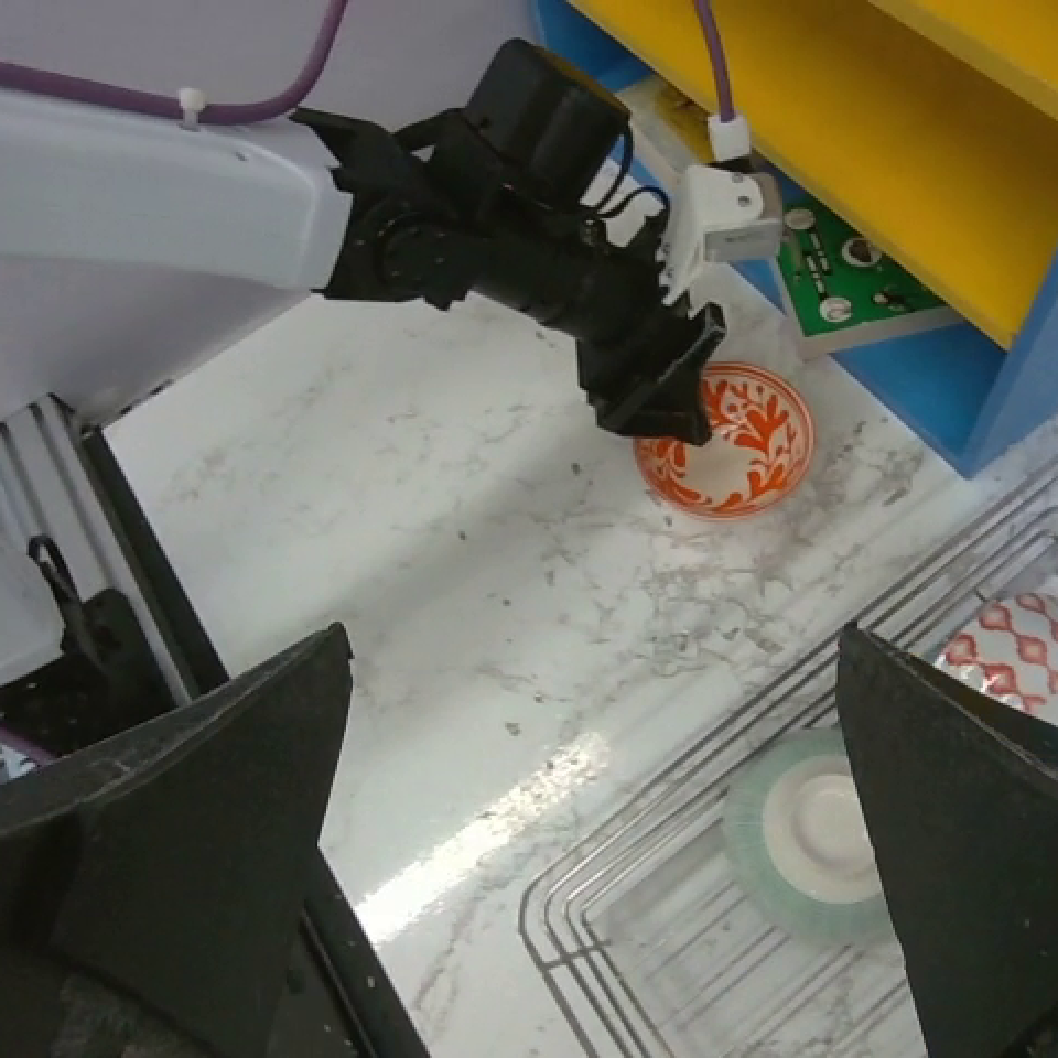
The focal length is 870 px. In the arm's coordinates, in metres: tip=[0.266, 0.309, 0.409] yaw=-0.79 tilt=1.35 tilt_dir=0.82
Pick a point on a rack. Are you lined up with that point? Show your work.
Rack: pixel (657, 957)
Spot straight below the gripper: (691, 881)
Error right in the picture ≈ -0.021 m
Error up in the picture ≈ -0.040 m
Picture right, in the arm's axes = (cos(yaw), sin(yaw)) = (cos(-0.79), sin(-0.79)) = (0.704, -0.710)
Picture up, in the arm's axes = (-sin(yaw), cos(yaw)) = (0.710, 0.704)
Move = error right × picture right + error up × picture up = -0.021 × (0.704, -0.710) + (-0.040) × (0.710, 0.704) = (-0.043, -0.013) m
New position = tip + move = (0.266, 0.309) + (-0.043, -0.013) = (0.223, 0.296) m
Length of the move = √((-0.043)² + (-0.013)²) = 0.045 m
Lined up (within 0.02 m)? 0.045 ≥ 0.02, so no
